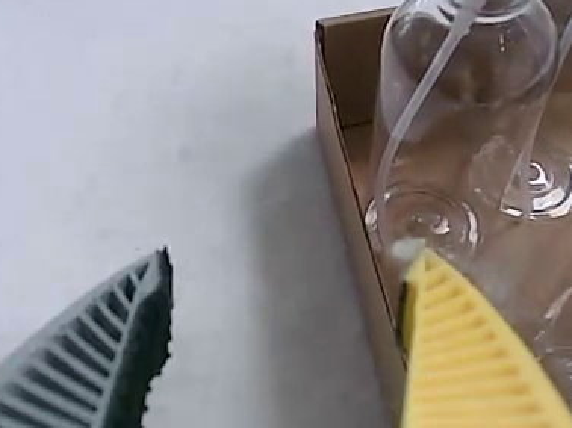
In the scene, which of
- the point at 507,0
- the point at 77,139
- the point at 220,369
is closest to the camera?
the point at 507,0

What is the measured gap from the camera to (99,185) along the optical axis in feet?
0.836

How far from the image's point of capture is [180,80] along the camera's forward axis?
0.288m

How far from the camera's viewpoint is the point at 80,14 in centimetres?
31.6

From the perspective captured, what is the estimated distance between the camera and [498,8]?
6.66 inches

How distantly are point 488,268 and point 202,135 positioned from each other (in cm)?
11.6

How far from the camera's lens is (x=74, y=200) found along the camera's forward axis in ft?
0.823

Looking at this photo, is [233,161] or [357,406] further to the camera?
[233,161]

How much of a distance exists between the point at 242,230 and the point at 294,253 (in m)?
0.020

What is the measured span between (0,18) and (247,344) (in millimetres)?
211

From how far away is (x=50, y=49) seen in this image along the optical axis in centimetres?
30.3

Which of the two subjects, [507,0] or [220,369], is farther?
[220,369]

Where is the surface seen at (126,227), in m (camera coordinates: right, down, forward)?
(-0.058, 0.005, 0.243)

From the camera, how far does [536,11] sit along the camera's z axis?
6.79 inches

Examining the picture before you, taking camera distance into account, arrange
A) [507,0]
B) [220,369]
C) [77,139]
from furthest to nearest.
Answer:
[77,139]
[220,369]
[507,0]

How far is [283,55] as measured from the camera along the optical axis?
0.295m

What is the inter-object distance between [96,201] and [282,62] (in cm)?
10.1

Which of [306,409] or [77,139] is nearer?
[306,409]

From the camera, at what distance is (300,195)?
0.821 feet

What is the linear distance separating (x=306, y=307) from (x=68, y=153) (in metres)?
0.115

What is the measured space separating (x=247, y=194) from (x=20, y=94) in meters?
0.116

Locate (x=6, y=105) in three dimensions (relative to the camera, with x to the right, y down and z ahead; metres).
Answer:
(-0.120, -0.047, 0.282)

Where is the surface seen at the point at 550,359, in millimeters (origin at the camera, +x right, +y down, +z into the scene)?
(77, 42, 215)
